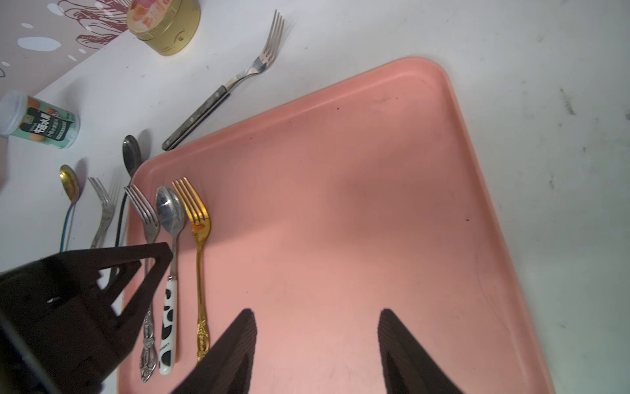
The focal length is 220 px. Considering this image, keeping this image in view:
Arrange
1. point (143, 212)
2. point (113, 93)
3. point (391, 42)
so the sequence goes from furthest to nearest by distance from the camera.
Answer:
point (113, 93), point (143, 212), point (391, 42)

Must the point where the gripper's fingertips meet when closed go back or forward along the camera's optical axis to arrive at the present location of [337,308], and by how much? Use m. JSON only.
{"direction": "forward", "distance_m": 0.092}

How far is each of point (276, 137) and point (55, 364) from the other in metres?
0.207

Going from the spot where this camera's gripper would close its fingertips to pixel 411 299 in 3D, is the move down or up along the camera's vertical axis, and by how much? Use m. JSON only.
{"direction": "down", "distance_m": 0.025}

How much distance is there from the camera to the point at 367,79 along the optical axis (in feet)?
0.697

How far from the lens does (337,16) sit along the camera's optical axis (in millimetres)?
248

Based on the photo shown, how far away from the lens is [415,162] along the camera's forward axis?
188 millimetres

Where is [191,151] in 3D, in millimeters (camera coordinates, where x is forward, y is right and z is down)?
(279, -156, -51)

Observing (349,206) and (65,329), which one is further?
(349,206)

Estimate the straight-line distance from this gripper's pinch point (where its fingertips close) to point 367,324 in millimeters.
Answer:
103

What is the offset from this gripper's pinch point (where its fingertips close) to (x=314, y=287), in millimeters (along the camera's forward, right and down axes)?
(102, -1, 26)

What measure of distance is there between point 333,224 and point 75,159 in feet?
1.554

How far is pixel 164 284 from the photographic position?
0.257 meters

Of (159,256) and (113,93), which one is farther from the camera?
(113,93)

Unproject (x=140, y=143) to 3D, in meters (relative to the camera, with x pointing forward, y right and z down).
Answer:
(0.328, -0.259, -0.071)

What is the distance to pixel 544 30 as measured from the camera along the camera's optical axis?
0.575 ft

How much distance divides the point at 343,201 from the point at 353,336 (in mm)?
105

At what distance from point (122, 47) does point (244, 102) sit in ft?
1.067

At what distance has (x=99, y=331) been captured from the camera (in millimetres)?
119

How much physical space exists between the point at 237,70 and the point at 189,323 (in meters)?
0.285

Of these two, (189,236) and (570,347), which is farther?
(189,236)

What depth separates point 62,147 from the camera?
0.393 metres

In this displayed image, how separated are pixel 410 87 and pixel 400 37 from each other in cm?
5.5

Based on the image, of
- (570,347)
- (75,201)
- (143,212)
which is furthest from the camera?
(75,201)

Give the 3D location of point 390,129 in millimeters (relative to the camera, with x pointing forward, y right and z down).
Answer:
(201, 68, -56)

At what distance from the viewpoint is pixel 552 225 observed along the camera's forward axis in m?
0.152

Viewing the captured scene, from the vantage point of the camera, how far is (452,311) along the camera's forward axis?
16.1 centimetres
